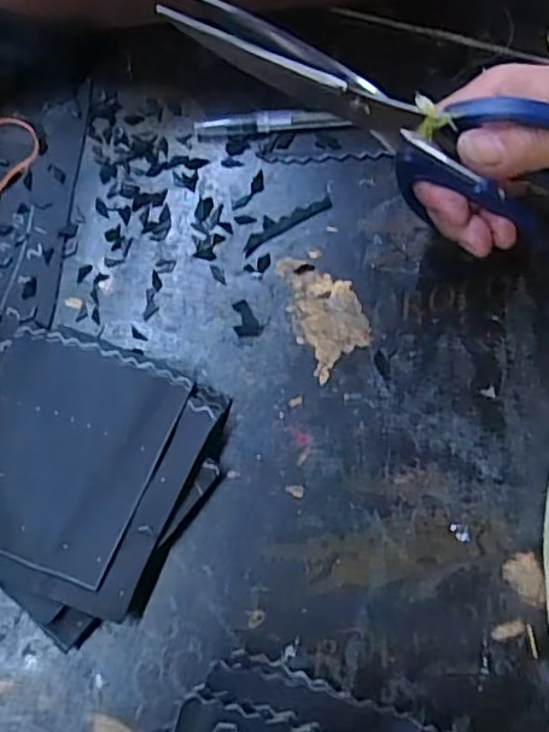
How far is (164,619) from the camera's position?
0.31m

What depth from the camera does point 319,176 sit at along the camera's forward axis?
35.6cm

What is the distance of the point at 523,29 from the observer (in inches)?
14.52

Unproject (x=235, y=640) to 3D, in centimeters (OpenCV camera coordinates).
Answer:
(-1.7, 12.0, 30.6)

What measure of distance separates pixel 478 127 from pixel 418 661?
0.23 m

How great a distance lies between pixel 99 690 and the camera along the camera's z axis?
306 millimetres

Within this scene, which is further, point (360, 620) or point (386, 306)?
point (386, 306)

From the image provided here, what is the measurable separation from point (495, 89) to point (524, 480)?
177 mm

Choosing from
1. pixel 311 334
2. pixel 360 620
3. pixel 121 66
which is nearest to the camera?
pixel 360 620

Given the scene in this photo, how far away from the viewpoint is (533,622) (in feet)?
0.98

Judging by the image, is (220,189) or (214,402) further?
(220,189)

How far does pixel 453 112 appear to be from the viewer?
252mm

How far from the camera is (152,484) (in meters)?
0.31

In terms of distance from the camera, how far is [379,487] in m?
0.32

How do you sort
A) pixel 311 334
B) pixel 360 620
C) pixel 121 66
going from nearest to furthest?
pixel 360 620, pixel 311 334, pixel 121 66

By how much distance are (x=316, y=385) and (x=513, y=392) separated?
9.6 centimetres

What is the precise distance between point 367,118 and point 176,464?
0.17 m

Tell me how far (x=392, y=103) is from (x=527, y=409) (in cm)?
15.9

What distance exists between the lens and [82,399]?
31.9cm

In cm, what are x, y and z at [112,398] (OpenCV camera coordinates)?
(-7.4, 1.5, 31.7)

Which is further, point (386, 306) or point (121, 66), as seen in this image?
point (121, 66)

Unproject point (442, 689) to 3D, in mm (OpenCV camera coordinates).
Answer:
(73, 139, 298)

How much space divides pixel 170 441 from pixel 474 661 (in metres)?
0.17
